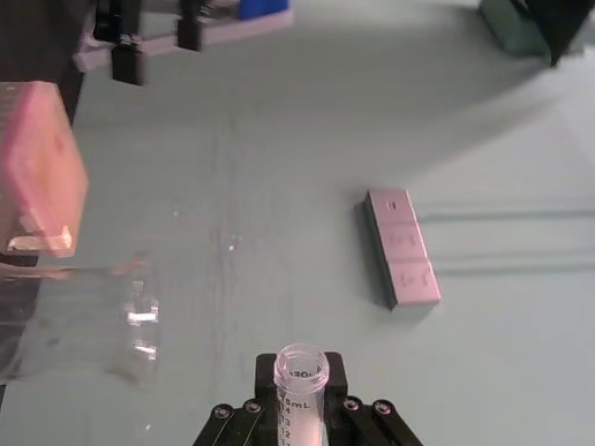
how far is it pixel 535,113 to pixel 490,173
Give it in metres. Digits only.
0.301
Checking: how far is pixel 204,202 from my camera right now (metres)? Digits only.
0.914
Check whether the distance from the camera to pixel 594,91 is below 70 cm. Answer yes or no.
No.
